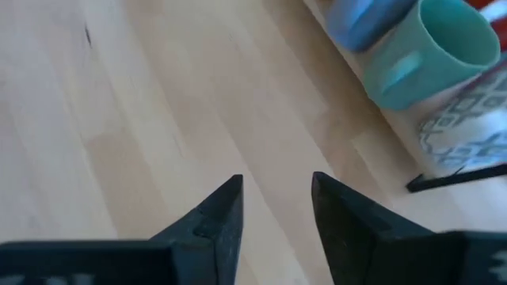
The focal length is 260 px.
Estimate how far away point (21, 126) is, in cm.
24.8
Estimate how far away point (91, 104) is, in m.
0.27
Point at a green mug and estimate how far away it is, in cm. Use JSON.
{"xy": [446, 36], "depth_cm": 27.4}
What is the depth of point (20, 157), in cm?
23.8
